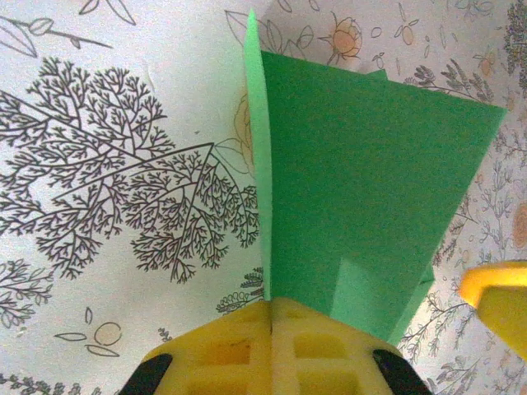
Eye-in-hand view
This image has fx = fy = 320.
For alignment with the green paper seen at [375, 158], is a left correction of the hand required?
no
Teleop check — nudging the hand 6 centimeters forward, would it still be short of the green paper seen at [375, 158]?
no
Which way in the onboard image, up or down, gets the tool pointing at the green paper seen at [375, 158]?
up
